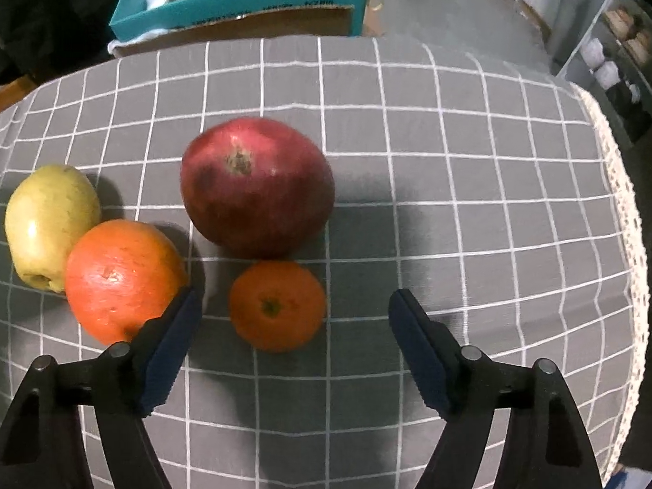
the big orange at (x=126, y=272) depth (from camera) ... 10.9 centimetres.
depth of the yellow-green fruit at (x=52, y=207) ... 11.6 centimetres.
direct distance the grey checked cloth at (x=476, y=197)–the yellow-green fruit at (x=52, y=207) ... 24.6 centimetres.
